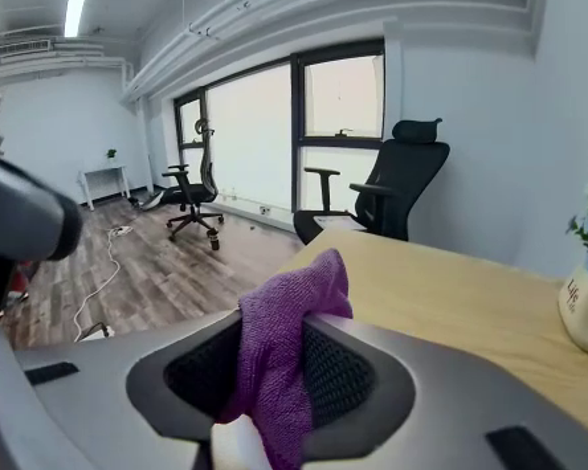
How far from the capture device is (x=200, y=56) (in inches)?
68.71

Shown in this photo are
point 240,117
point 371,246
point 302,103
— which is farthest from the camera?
point 240,117

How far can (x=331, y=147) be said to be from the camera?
6.130ft

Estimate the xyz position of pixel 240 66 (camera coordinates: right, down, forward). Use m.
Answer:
(-0.592, -1.955, 1.825)

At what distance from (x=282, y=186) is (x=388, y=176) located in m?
1.36

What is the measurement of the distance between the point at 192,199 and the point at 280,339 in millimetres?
2028

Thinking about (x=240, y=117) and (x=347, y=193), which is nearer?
(x=347, y=193)

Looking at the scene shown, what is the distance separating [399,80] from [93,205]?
197.36 inches

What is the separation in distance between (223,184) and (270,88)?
1.57 m

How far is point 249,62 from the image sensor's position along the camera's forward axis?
1.73 meters

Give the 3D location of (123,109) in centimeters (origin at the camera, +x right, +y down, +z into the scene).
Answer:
(-334.4, -245.9, 270.6)

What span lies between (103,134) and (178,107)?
5.353 feet

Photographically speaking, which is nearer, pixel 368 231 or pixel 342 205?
pixel 368 231

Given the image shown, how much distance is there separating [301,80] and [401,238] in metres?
1.77

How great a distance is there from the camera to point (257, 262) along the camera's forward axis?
5.331 feet

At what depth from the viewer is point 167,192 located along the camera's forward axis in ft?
6.09

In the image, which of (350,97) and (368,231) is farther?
(350,97)

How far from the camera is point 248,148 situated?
239.6cm

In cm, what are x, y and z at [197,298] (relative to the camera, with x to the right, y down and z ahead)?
(-62.7, 43.2, 122.1)

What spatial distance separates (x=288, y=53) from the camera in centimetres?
155.8

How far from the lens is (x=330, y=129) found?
1.81 meters

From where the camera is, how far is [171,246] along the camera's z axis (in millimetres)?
1755

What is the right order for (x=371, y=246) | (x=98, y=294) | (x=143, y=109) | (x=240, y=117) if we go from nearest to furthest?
1. (x=371, y=246)
2. (x=98, y=294)
3. (x=240, y=117)
4. (x=143, y=109)
